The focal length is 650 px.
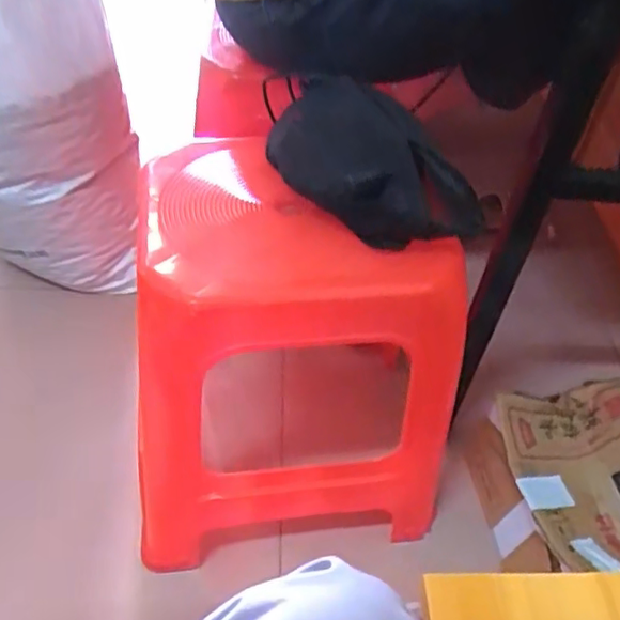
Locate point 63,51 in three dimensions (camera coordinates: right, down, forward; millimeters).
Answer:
(-312, -327, 818)

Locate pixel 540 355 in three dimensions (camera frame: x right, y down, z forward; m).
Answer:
(0.418, 0.082, 1.171)

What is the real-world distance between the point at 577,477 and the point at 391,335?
0.437 metres

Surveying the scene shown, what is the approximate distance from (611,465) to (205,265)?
23.94 inches

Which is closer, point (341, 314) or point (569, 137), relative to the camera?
point (341, 314)

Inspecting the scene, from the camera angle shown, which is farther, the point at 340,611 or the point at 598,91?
the point at 598,91

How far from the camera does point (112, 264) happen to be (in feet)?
3.555

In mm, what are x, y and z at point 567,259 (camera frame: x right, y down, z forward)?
(455, -90, 1143)

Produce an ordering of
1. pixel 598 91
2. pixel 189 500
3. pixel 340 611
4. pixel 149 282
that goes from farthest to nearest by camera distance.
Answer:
pixel 189 500
pixel 598 91
pixel 149 282
pixel 340 611

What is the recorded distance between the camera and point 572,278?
1160mm

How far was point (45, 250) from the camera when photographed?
99.3 centimetres

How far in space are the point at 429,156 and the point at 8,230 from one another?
669 mm

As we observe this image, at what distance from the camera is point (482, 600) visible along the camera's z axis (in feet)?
1.146

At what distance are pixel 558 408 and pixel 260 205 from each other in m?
0.544

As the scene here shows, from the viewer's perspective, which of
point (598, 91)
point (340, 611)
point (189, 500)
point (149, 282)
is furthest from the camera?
point (189, 500)

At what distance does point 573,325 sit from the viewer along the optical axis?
3.882ft

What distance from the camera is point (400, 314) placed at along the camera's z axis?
1.941ft

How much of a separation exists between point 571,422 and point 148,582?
90.1 cm

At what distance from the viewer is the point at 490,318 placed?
2.724 ft

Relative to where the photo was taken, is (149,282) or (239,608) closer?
(239,608)

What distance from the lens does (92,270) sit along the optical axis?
1.061 m

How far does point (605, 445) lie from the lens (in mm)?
864

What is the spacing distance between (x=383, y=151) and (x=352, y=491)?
1.316ft
